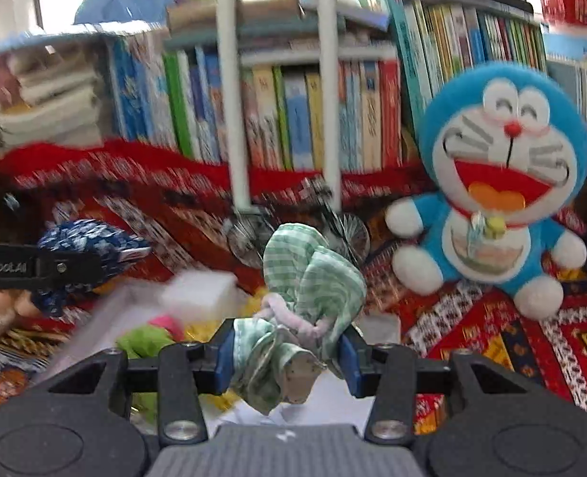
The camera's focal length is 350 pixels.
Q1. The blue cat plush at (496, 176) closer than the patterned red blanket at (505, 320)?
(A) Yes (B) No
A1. (A)

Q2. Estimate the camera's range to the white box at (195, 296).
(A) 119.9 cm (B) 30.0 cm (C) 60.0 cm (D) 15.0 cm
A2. (B)

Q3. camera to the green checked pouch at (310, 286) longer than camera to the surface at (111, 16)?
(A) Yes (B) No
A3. (B)

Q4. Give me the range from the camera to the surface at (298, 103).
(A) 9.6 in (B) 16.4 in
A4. (B)

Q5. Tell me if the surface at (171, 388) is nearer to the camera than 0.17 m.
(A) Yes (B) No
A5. (A)

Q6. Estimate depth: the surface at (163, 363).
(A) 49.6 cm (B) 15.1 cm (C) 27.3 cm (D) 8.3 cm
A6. (D)

